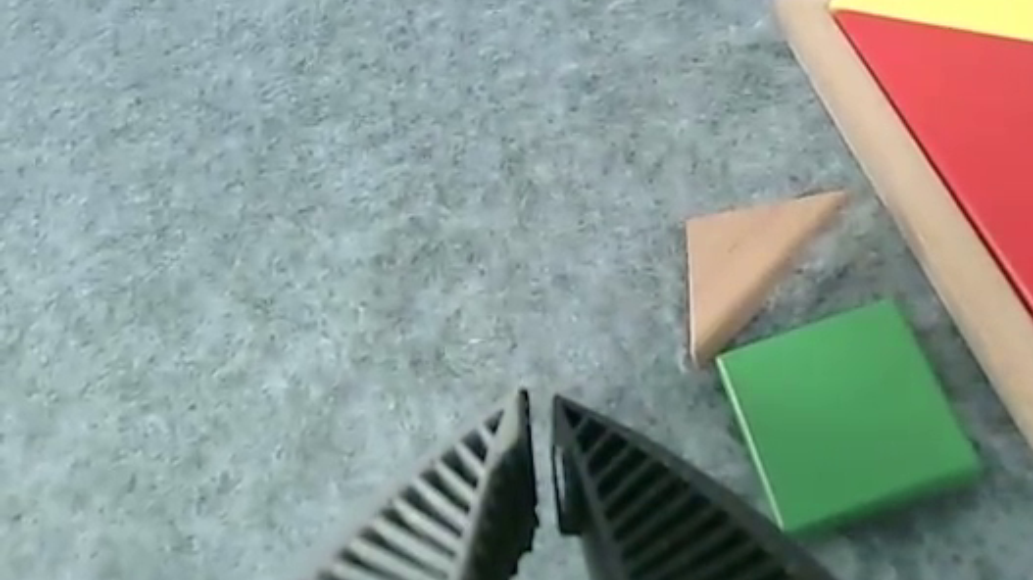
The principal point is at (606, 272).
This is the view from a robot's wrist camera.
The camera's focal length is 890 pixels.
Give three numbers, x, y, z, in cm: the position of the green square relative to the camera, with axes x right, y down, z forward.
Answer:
(4.3, 2.5, 15.8)
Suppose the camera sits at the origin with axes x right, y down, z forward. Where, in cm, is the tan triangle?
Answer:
(2.7, -0.4, 18.2)
